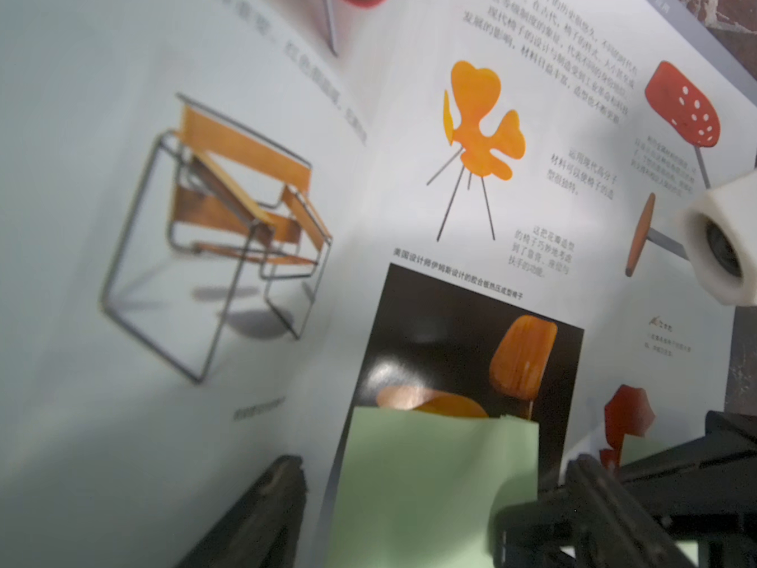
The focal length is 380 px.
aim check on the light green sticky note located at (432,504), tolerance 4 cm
yes
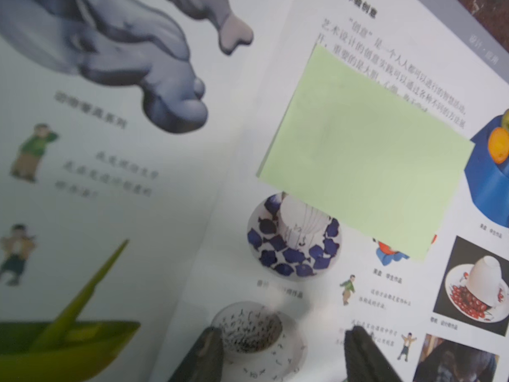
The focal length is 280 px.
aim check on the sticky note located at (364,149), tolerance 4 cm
no
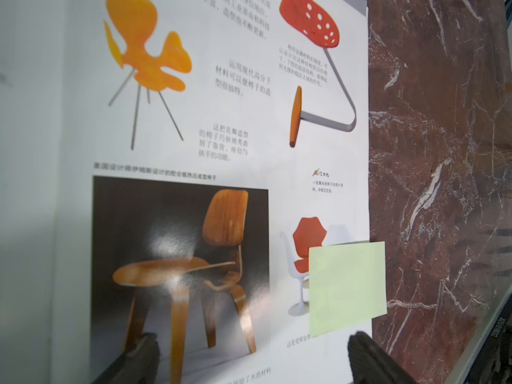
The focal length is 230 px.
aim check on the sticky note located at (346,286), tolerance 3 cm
no
